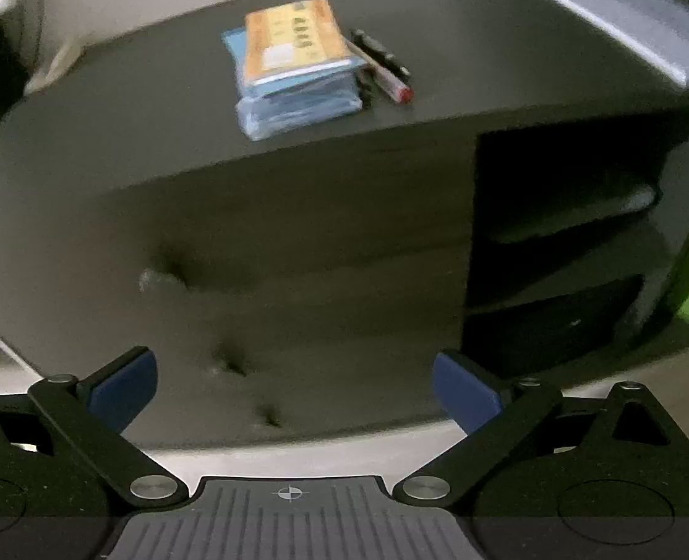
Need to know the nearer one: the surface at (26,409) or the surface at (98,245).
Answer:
surface at (26,409)
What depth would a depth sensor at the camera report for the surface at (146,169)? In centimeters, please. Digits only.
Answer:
31.1
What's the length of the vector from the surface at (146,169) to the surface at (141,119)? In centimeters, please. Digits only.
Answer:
9.5
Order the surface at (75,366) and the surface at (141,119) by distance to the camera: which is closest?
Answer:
surface at (141,119)
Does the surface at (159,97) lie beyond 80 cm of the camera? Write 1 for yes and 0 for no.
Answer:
0
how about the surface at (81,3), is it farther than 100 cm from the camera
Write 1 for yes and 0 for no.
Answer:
0
